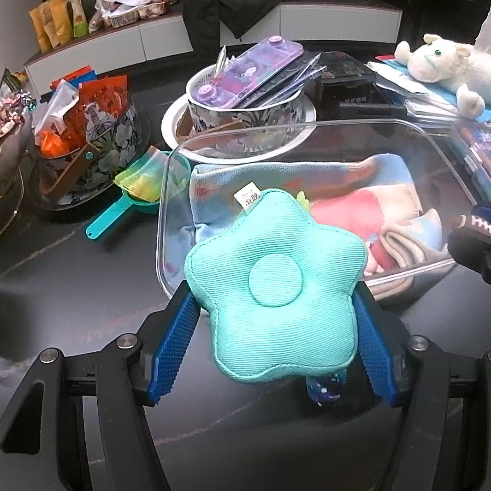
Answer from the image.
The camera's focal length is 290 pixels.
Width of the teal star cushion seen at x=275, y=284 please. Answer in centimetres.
6.8 cm
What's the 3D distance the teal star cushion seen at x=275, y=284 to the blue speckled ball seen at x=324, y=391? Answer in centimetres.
9.9 cm
